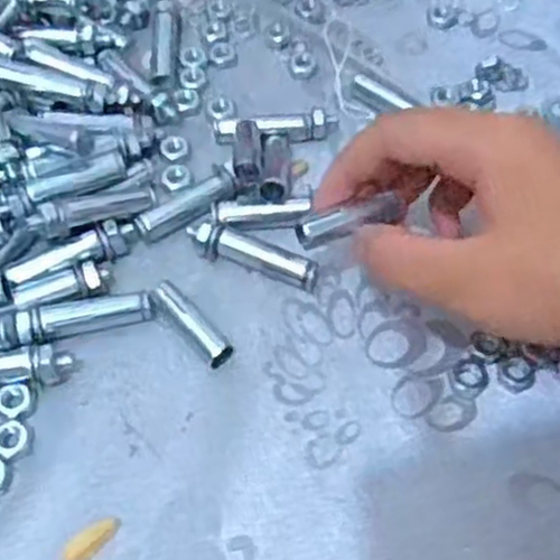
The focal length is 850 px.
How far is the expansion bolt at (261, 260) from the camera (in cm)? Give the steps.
Endpoints: (188, 233), (317, 274)
Actual size ≈ 5.4 cm
Size in the image = sqrt((317 - 188)^2 + (274 - 233)^2) = 135 px
Depth = focal length * actual size / size in the image = 850 * 5.4 / 135 = 34.0 cm
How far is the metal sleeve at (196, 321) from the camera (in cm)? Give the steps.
Endpoints: (157, 286), (226, 361)
Actual size ≈ 3.9 cm
Size in the image = sqrt((226 - 157)^2 + (361 - 286)^2) = 102 px
Depth = focal length * actual size / size in the image = 850 * 3.9 / 102 = 32.5 cm
